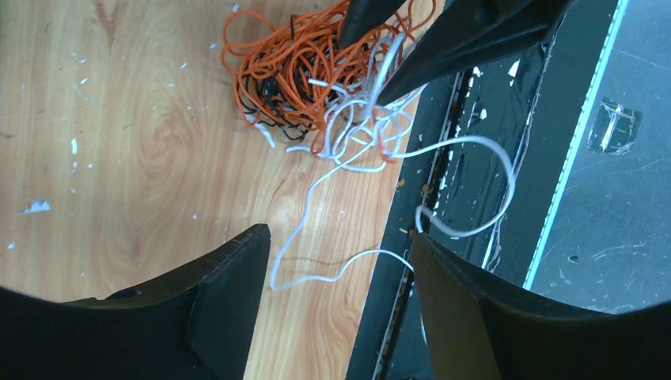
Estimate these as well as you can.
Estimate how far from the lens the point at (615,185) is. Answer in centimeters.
That's 32.9cm.
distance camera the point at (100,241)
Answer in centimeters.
The point at (100,241) sits about 21.3cm away.
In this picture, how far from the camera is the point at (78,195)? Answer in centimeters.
It's 20.5cm away.
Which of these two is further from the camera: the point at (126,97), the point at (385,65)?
The point at (126,97) is the more distant one.
